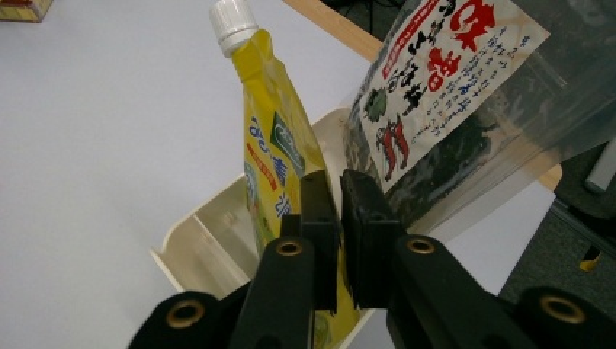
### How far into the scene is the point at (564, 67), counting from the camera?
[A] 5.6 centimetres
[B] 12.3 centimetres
B

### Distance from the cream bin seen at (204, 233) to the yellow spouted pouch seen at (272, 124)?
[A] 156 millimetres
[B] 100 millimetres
A

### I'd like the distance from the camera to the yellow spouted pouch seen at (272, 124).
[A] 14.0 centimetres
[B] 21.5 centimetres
A

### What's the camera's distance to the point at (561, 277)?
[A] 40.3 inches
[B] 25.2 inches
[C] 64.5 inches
A

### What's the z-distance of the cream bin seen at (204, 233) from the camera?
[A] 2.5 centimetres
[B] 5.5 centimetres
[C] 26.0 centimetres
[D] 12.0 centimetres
C

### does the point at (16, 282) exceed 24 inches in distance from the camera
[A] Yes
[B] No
B

